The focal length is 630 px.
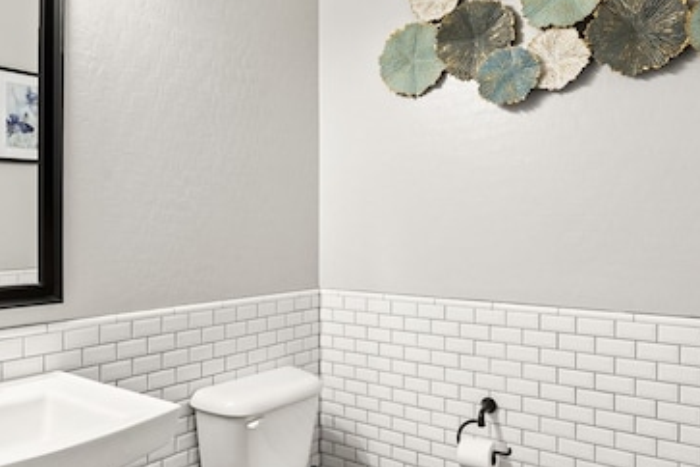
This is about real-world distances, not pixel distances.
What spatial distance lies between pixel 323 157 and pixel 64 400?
1419mm

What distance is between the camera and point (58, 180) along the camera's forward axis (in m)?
1.57

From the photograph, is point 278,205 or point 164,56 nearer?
point 164,56

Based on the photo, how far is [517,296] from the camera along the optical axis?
85.3 inches

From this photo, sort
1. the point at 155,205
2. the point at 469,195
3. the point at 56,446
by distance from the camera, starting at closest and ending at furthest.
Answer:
the point at 56,446 → the point at 155,205 → the point at 469,195

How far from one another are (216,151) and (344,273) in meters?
0.75

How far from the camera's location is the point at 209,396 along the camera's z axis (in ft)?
6.50

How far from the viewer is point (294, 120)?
2409 mm

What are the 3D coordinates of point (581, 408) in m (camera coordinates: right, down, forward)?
(0.70, 0.53, 2.06)

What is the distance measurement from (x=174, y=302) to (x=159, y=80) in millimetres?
685

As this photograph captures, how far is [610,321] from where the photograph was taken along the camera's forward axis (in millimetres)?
2009

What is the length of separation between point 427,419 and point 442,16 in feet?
4.68

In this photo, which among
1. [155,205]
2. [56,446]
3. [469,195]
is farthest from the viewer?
[469,195]

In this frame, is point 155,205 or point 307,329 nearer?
point 155,205

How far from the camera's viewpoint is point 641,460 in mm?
1983

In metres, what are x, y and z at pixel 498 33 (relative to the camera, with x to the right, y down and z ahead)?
(0.49, -0.66, 2.12)

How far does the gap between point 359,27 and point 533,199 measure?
94 cm

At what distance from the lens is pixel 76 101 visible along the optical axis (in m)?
1.62

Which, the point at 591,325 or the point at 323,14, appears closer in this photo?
the point at 591,325

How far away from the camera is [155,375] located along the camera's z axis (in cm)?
188

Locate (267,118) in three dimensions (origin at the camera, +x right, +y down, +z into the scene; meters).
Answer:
(-0.31, -0.42, 2.28)

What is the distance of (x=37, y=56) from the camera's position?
1.54 metres

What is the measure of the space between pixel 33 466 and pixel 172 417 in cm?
33
